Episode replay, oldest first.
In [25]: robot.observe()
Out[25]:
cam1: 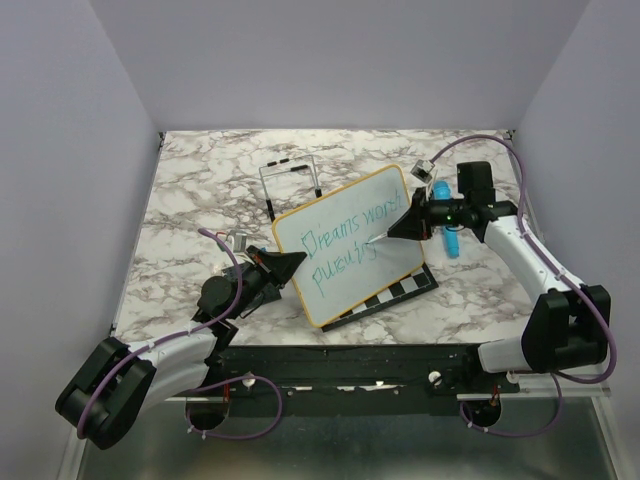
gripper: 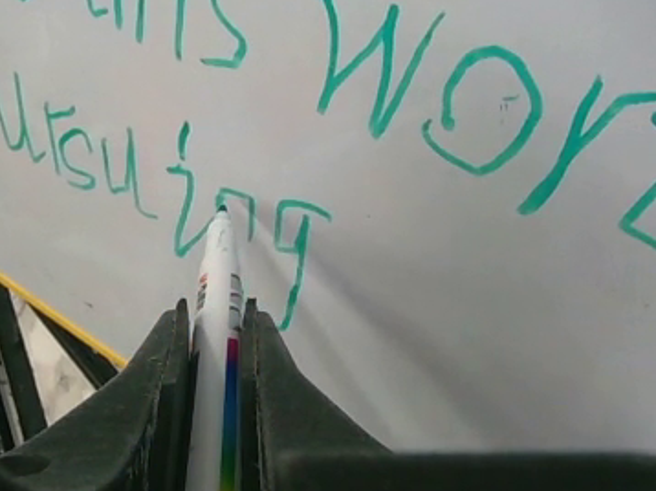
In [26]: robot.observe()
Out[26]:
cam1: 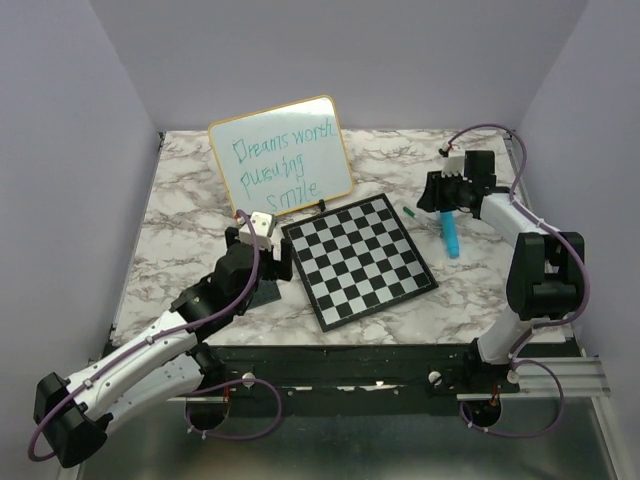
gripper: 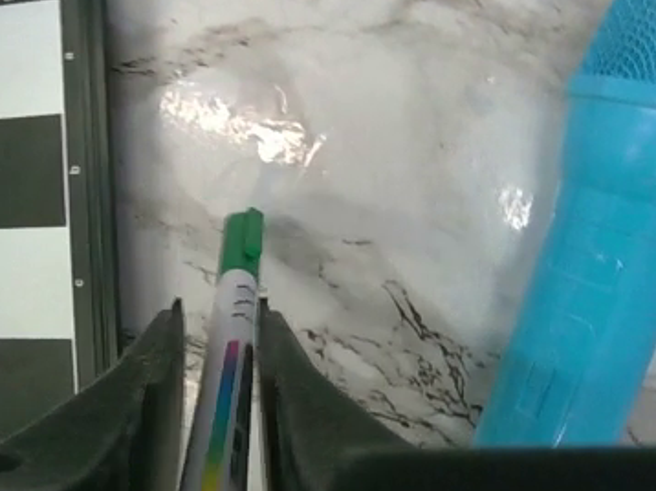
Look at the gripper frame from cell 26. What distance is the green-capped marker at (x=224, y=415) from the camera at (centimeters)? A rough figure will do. 11 cm
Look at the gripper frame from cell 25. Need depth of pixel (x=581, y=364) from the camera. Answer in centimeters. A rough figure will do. 17 cm
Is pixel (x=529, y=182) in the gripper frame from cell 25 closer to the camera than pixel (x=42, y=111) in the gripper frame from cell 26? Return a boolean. true
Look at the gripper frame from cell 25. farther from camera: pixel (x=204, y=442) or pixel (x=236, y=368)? pixel (x=236, y=368)
